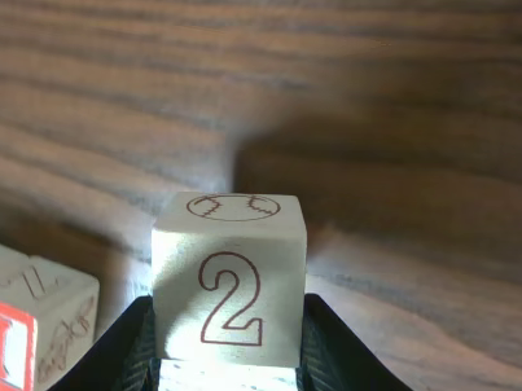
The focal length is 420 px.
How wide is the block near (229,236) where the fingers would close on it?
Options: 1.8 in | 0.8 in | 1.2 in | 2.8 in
1.2 in

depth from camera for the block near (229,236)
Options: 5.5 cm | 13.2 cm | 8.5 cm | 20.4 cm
8.5 cm

